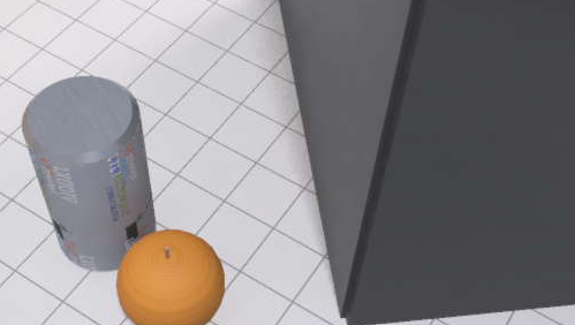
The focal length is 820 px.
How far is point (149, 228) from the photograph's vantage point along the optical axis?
0.531 m

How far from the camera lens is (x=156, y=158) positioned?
59.6cm

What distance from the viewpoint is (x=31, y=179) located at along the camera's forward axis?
579 millimetres

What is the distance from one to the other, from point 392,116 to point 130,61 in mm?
337

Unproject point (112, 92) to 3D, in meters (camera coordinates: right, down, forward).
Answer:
(-0.100, -0.040, 0.469)

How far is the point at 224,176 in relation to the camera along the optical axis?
1.930 feet

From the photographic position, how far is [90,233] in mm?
495

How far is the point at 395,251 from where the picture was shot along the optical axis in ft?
1.484

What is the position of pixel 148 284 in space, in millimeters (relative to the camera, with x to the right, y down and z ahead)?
(-80, 70, 468)

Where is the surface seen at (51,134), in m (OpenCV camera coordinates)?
(-0.130, -0.015, 0.448)

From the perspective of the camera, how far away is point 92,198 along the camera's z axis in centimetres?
46.7

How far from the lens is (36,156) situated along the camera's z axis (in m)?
0.448

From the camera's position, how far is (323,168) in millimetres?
545
